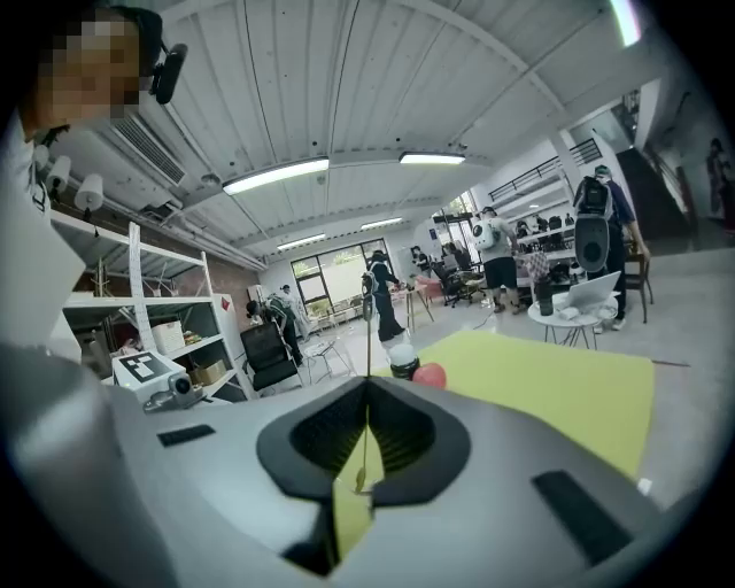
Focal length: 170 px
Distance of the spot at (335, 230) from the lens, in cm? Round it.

The camera is 387 cm from the spot at (335, 230).

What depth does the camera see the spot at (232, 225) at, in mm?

Looks like 2408 mm.

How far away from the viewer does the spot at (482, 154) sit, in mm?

I'd estimate 2220 mm.

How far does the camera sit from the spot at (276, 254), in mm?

Looks like 3907 mm.

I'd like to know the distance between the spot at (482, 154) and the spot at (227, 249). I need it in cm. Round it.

roughly 480 cm

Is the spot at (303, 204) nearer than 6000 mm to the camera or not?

Yep

